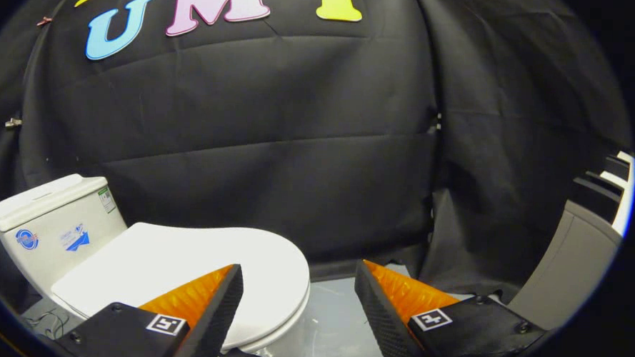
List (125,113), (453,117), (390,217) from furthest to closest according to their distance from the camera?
(390,217) > (453,117) > (125,113)

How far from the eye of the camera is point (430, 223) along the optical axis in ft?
3.109

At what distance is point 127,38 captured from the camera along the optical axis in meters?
0.448

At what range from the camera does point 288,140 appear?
0.702 m

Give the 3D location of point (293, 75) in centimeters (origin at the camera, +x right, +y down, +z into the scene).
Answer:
(-6.7, -36.2, 65.0)

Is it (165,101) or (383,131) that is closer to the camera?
(165,101)

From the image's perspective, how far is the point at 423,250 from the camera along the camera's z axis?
93.2 centimetres

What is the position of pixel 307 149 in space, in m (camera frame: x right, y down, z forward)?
(-0.030, -0.103, 0.723)

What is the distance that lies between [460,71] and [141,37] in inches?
44.32

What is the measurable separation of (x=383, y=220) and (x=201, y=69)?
2.891ft

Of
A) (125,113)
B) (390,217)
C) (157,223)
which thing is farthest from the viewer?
(390,217)

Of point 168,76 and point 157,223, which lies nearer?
point 168,76

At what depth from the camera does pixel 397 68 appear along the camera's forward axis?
72.1cm

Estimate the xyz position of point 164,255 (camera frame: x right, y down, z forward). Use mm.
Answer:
(-272, 163, 336)

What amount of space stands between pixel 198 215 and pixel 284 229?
29.5cm

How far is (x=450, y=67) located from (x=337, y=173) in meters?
0.635

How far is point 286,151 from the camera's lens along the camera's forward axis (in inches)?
27.92

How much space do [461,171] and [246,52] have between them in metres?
0.865

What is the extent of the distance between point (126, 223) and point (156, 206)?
6.61 inches

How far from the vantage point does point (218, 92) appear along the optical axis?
60.9 cm

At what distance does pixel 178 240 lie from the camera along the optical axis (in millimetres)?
388

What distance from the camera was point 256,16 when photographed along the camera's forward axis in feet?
1.836

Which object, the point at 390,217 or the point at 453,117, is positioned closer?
the point at 453,117
